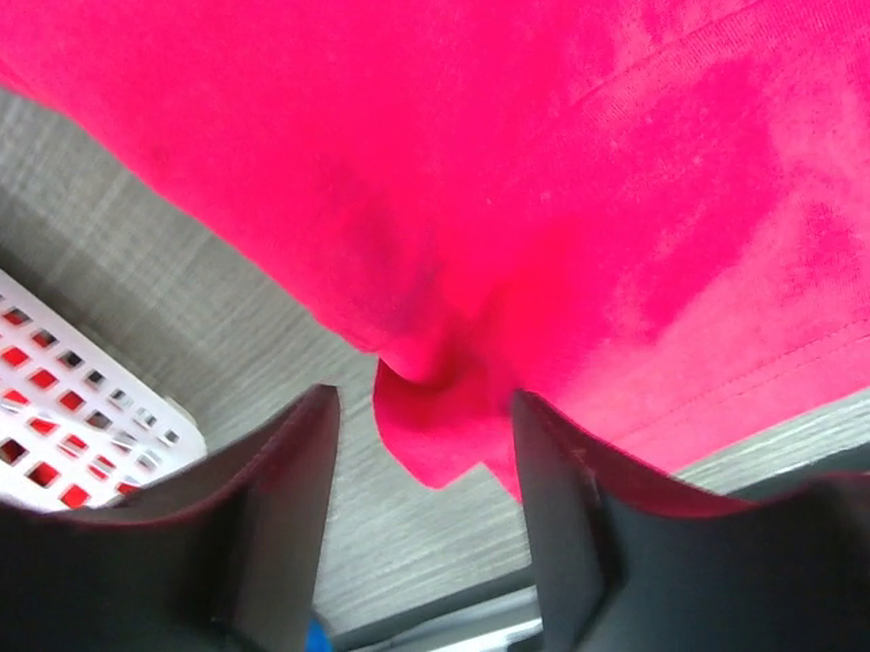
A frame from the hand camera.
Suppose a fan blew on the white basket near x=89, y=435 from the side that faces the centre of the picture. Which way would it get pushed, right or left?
left

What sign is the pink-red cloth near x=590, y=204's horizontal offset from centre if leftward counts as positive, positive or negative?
negative

